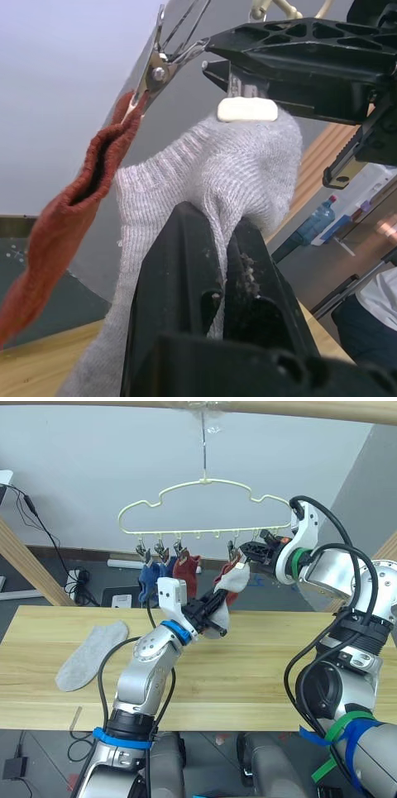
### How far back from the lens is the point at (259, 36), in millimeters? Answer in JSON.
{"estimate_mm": 119}

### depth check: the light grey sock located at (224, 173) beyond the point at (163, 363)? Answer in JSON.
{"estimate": true}

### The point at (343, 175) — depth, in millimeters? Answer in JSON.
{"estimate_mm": 158}

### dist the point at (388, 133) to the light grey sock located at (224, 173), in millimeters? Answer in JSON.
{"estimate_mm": 75}

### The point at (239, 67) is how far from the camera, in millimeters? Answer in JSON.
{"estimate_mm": 121}

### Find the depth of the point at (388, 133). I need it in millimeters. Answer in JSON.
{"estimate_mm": 125}

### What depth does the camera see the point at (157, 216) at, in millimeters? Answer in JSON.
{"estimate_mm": 105}

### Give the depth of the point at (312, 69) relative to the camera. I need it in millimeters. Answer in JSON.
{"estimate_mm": 119}

